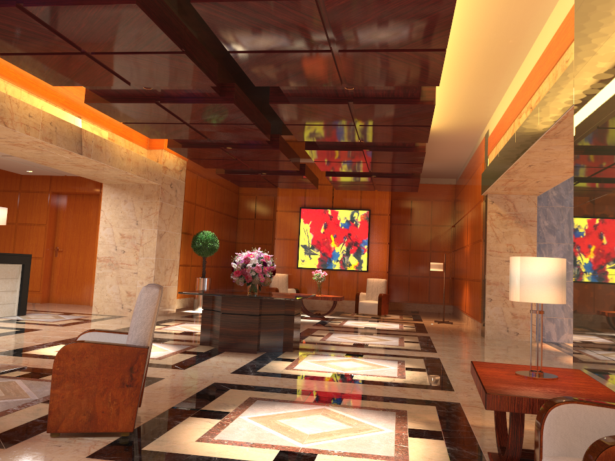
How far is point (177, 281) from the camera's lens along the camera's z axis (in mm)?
13231

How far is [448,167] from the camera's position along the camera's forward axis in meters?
16.1

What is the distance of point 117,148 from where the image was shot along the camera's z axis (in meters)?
10.2

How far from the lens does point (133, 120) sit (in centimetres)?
884

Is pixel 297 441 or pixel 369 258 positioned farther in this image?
pixel 369 258

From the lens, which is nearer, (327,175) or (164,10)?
(164,10)

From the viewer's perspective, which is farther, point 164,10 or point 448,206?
point 448,206

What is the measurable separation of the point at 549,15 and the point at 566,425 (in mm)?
5448

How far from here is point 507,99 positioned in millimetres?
9197

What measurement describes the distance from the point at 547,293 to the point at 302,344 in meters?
5.56

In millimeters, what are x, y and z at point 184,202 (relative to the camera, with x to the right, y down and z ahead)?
(-3051, -702, 14254)

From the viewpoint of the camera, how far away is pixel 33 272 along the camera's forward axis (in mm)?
13817

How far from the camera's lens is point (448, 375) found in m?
6.61

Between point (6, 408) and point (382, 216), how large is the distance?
12.6 meters

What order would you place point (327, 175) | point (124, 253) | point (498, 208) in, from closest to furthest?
1. point (498, 208)
2. point (124, 253)
3. point (327, 175)

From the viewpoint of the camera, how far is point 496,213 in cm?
1092

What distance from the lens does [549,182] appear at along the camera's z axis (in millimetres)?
9319

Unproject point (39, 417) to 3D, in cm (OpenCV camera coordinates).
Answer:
(-188, 131, 409)

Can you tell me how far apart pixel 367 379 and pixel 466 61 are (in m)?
4.74

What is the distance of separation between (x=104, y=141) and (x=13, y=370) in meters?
7.11

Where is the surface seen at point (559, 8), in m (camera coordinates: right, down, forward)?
(2.73, -2.41, 6.12)

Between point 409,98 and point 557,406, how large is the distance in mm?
5305

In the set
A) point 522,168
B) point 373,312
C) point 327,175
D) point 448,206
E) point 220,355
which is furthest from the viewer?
point 448,206
